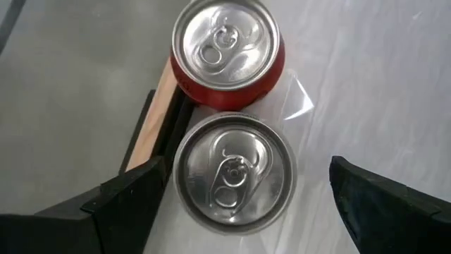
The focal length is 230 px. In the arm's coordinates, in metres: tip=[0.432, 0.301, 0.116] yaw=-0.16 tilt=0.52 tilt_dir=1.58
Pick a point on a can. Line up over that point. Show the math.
Can: at (234, 168)
Spot straight below the gripper: (248, 168)
Gap right in the image ~ -0.006 m
Gap up in the image ~ 0.000 m
Image right, in the arm's axes = (cos(yaw), sin(yaw)) = (cos(-0.16), sin(-0.16)) = (0.987, -0.159)
Image up, in the arm's axes = (-sin(yaw), cos(yaw)) = (0.159, 0.987)
Move = gap right * image right + gap up * image up = -0.006 * (0.987, -0.159) + 0.000 * (0.159, 0.987) = (-0.006, 0.001) m
Target = tip + move = (0.432, 0.301) + (-0.006, 0.001) = (0.426, 0.302) m
Distance to move = sqrt((-0.006)**2 + 0.001**2) = 0.006 m
Already lined up (within 0.02 m)? 0.006 < 0.02, so yes
